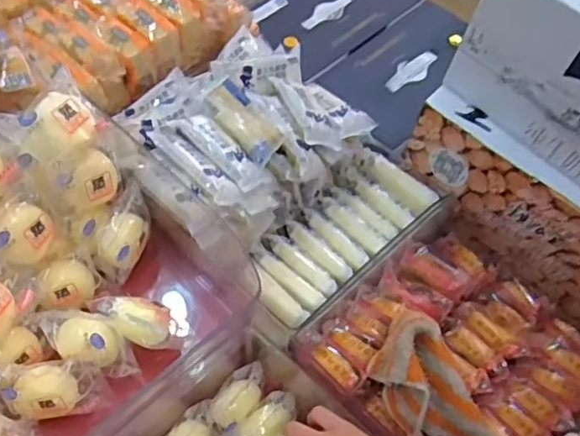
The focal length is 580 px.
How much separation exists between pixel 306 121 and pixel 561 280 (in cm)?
34.4

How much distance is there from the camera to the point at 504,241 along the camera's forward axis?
711 millimetres

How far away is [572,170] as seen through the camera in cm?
62.0

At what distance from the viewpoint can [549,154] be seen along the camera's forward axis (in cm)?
63.2

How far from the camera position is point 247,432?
0.575m

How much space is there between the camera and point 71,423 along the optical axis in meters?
0.544

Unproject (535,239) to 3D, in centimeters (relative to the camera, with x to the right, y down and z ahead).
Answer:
(27.2, 2.8, 67.7)

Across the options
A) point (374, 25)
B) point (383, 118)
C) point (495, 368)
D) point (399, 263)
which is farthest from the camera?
point (374, 25)

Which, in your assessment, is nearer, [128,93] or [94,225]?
[94,225]

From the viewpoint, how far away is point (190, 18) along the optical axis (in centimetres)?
70.5

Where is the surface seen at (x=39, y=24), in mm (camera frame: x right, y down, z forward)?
(-304, -229, 723)

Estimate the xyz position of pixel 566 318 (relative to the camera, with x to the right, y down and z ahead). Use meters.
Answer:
(0.323, 0.122, 0.703)

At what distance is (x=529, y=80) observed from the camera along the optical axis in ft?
1.988

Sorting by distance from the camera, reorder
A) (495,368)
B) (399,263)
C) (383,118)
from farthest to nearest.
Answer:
(383,118) → (399,263) → (495,368)

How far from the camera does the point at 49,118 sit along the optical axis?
0.523 meters

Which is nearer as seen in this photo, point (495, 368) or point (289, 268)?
point (495, 368)

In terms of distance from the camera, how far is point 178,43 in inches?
27.38

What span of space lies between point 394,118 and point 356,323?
1.096ft

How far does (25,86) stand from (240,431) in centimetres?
41.3

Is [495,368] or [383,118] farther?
[383,118]

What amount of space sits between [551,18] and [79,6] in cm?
54.1

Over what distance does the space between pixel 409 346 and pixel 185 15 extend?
0.459 m

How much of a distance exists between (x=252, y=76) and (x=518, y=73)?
286 millimetres
